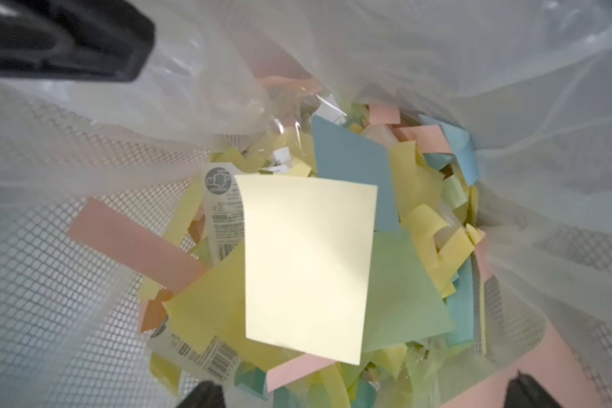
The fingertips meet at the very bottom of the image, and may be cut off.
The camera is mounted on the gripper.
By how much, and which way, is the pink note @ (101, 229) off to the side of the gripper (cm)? left by 11.3
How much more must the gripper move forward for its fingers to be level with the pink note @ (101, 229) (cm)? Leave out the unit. 7.7
